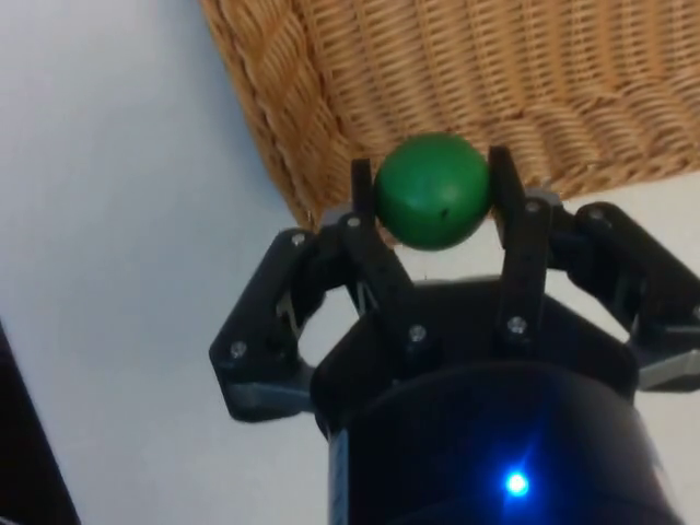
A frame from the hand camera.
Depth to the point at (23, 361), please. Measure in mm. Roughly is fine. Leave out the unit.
490
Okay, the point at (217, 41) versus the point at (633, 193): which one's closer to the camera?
point at (217, 41)
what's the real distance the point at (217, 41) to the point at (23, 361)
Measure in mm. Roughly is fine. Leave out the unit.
315
